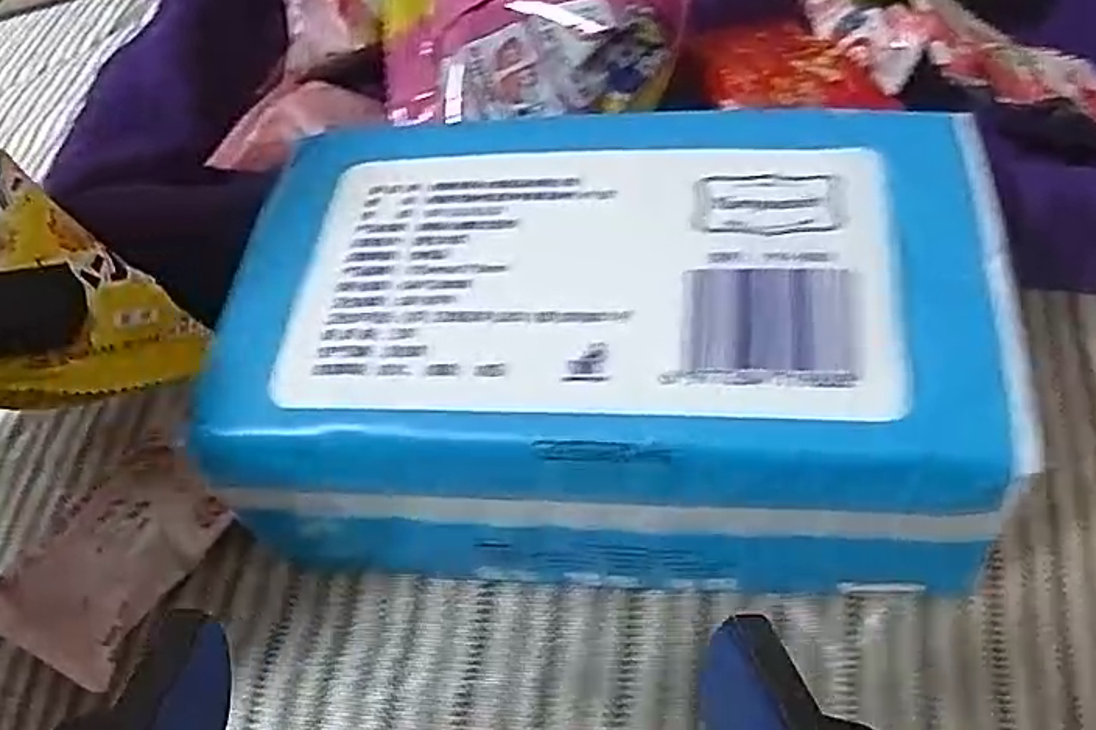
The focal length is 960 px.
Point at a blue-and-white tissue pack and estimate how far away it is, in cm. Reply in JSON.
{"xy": [600, 347], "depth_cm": 16.5}
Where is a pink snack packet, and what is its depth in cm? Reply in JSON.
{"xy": [565, 17], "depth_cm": 22.9}
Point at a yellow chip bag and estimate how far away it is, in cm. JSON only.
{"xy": [140, 341], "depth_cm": 21.5}
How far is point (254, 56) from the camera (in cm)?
33.9
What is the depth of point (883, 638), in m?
0.178
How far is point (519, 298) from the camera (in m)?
0.175
